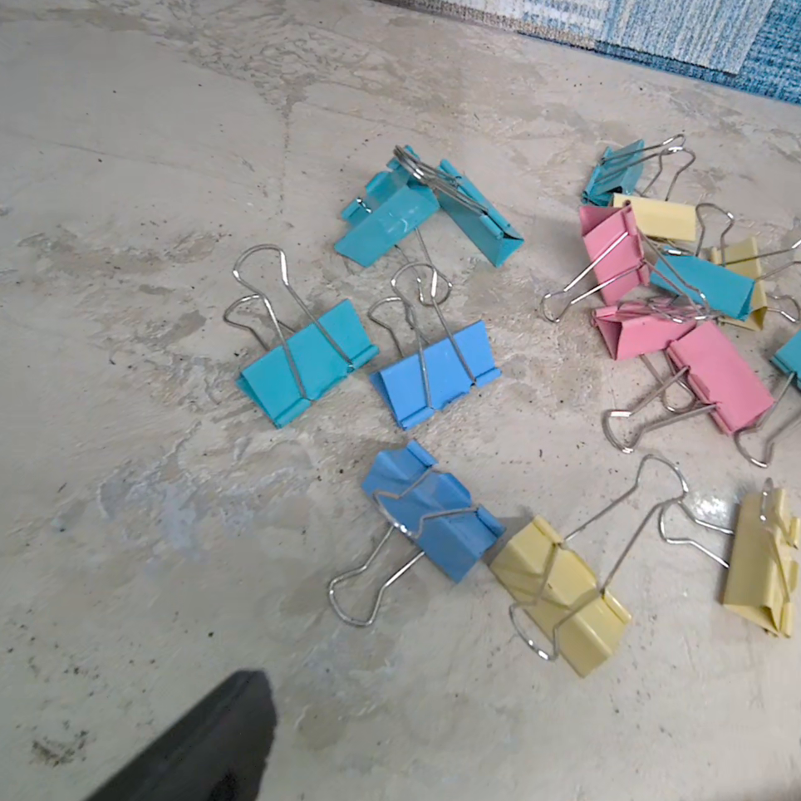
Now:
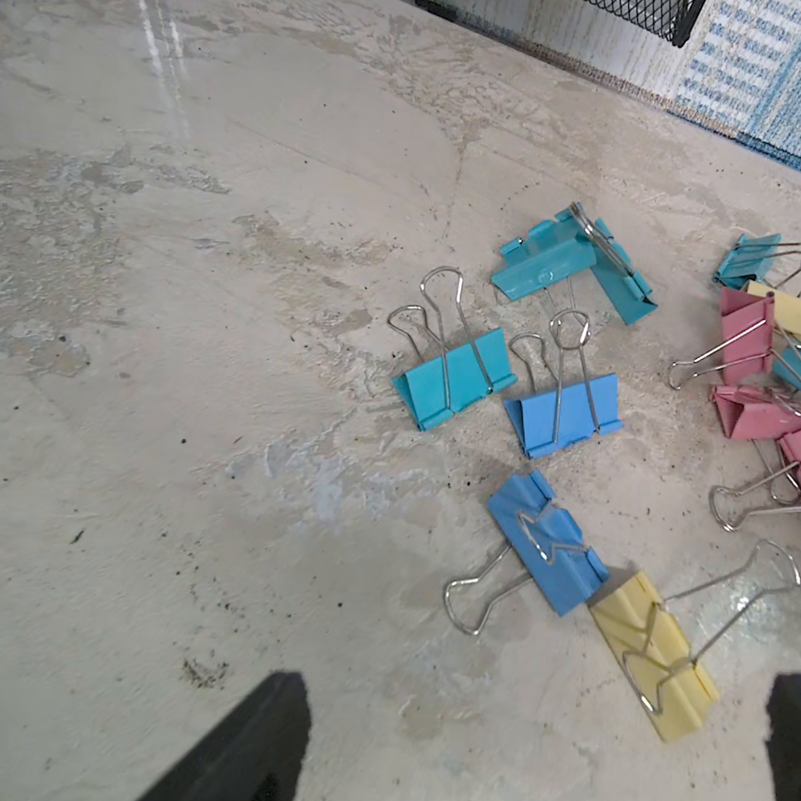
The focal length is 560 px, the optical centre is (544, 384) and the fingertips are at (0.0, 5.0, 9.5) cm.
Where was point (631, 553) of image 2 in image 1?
[527, 500]
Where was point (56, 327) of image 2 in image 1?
out of view
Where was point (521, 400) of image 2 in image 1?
[381, 371]
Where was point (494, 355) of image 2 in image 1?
[346, 329]
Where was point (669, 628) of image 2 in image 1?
[572, 565]
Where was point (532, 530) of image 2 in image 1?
[410, 503]
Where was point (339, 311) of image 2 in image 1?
[165, 319]
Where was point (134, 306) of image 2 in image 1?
out of view
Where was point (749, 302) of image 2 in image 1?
[608, 215]
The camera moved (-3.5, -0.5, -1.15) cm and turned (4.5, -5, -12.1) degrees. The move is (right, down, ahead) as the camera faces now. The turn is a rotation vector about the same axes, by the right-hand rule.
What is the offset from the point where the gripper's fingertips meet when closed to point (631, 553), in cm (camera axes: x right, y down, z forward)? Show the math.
Same point in image 1: (527, 500)
Lens distortion: small
Without the rotation = (527, 500) rotated by (-4.5, 5, 12.1) degrees = (547, 545)
Parallax in x = 547 - 631 = -84 px
Pixels from centre = 547 - 544 = 3 px
Depth = (focal length * move right - pixels from centre * move ahead) / parallax = (560 * (-3.5) - 3 * (-1.15)) / (-84) = (-1960 - (-3.45)) / (-84) = -1956.55 / (-84) = 23.3 cm
Right of the camera ≈ 3.6 cm
Down from the camera ≈ 6.6 cm
Offset = (right, down, depth) - fingertips = (3.6, 6.6, 23.3) - (0.0, 5.0, 9.5) = (3.6, 1.6, 13.8) cm
Between the fingers? no
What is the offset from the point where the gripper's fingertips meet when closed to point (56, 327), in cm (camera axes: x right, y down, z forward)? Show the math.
Same point in image 1: out of view, so can't triangulate
Depth ≈ 21.3 cm
Right of the camera ≈ -18.6 cm
Down from the camera ≈ -2.0 cm
Offset = (right, down, depth) - fingertips = (-18.6, -2.0, 21.3) - (0.0, 5.0, 9.5) = (-18.6, -7.0, 11.8) cm
Between the fingers? no
